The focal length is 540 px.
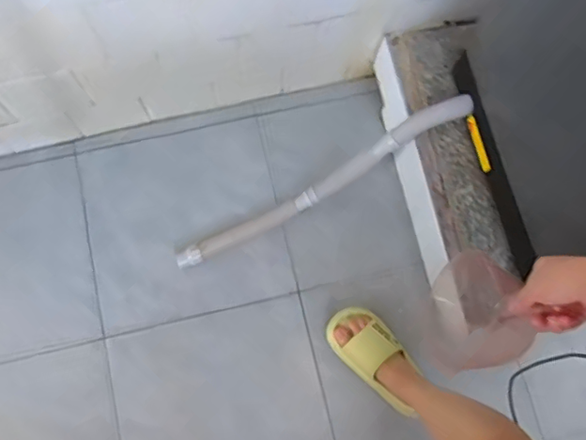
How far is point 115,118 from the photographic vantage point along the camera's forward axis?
115.7 cm

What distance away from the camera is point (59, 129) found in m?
1.154

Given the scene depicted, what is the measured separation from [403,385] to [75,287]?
68.1 centimetres

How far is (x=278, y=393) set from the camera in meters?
1.093

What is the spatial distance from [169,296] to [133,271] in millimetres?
96

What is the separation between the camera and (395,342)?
1060 mm

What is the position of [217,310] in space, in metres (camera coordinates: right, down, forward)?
(-0.153, 0.183, 1.102)

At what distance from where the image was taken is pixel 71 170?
1.170m

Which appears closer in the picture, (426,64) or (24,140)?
(426,64)

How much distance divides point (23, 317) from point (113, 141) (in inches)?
15.97

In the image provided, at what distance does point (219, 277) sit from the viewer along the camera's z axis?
44.04 inches

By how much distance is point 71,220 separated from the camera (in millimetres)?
1152

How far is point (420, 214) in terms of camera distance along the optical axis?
117.1 centimetres

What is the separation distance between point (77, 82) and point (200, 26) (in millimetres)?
253

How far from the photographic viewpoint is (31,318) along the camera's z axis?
1.107 meters

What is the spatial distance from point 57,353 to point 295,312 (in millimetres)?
479

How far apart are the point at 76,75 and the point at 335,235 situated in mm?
580

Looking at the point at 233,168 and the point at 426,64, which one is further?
the point at 233,168

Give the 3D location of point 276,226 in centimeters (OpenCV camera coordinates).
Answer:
(-3.4, 1.3, 114.2)

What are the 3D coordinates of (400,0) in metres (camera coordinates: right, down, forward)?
(0.203, -0.413, 1.026)
